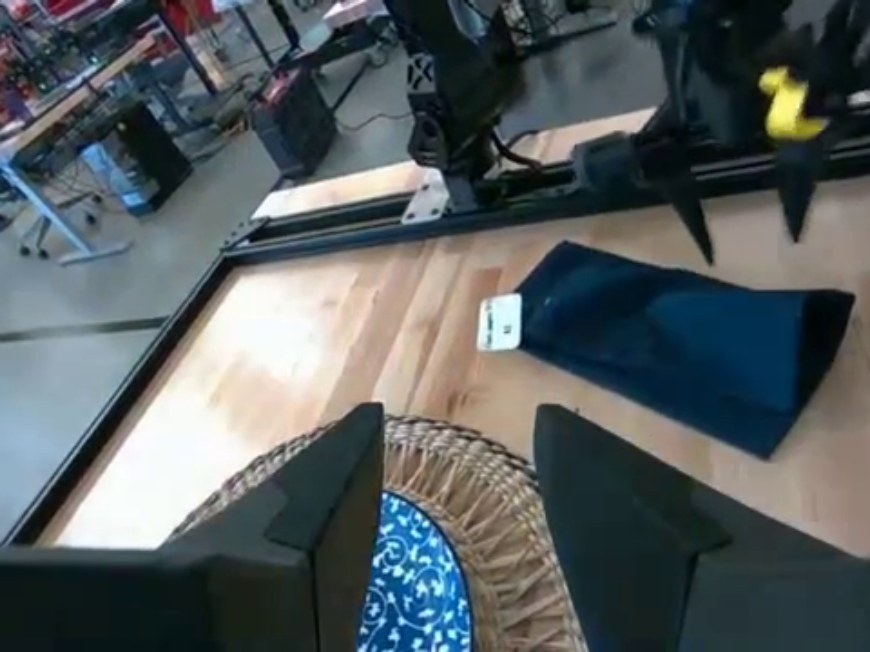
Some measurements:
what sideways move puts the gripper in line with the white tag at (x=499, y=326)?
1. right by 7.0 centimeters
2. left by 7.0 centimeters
1. right by 7.0 centimeters
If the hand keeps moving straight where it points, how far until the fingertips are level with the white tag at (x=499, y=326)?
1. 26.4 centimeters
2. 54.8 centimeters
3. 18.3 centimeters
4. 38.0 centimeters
4. 38.0 centimeters
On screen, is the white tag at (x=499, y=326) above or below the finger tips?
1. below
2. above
2. above
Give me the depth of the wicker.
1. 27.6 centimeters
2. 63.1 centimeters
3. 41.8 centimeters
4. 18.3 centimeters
3. 41.8 centimeters
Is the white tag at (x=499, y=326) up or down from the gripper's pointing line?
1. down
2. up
1. down
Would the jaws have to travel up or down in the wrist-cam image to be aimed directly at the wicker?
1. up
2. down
2. down
